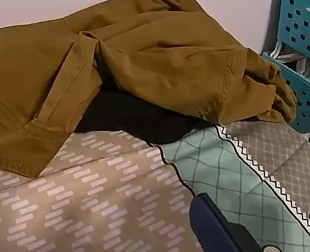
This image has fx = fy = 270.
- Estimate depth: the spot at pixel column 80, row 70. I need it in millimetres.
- 229 millimetres.
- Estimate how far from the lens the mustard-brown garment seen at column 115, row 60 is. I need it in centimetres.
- 24.3 centimetres.
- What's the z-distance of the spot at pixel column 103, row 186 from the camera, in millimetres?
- 238 millimetres.
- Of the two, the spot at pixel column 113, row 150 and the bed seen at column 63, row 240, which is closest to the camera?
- The bed seen at column 63, row 240.
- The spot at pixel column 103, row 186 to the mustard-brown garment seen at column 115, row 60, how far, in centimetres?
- 11.8 centimetres.
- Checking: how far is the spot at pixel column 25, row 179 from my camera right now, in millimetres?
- 226 millimetres.
